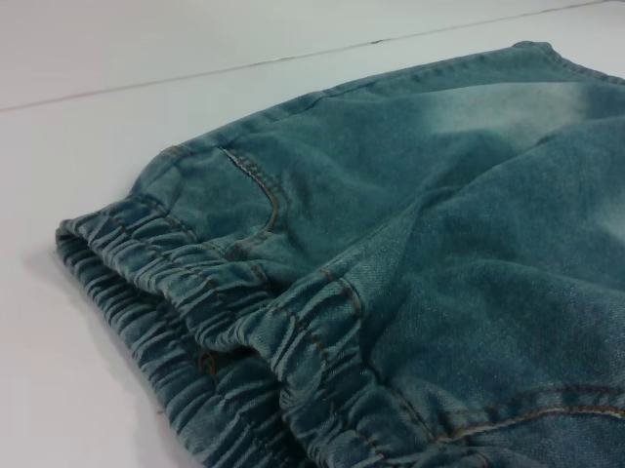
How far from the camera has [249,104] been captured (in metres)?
0.430

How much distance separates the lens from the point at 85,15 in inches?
21.30

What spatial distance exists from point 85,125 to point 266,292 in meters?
0.196

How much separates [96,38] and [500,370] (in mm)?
422

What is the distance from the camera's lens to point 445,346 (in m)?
0.244

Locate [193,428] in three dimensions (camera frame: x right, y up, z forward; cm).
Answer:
(-3.9, -6.8, 21.1)

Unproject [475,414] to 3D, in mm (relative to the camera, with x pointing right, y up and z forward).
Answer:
(63, -66, 223)

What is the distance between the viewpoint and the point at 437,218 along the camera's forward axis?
29.4 cm

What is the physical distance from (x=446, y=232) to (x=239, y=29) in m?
0.355

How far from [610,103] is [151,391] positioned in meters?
0.431

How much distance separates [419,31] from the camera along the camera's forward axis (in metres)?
0.618

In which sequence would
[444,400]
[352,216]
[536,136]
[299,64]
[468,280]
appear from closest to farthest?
[444,400] → [468,280] → [352,216] → [536,136] → [299,64]

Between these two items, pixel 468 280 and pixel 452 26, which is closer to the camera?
pixel 468 280

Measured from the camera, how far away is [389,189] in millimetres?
340

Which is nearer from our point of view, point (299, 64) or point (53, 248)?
point (53, 248)

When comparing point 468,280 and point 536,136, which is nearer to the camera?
point 468,280

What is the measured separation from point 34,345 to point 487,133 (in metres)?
0.296

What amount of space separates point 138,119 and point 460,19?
0.430 meters

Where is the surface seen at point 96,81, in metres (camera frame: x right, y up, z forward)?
(-0.150, 0.112, 0.430)

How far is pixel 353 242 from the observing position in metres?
0.296

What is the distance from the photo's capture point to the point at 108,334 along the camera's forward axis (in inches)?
9.63

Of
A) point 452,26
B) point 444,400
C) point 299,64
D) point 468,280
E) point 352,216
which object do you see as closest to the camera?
point 444,400

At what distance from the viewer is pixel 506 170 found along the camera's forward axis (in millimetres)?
326
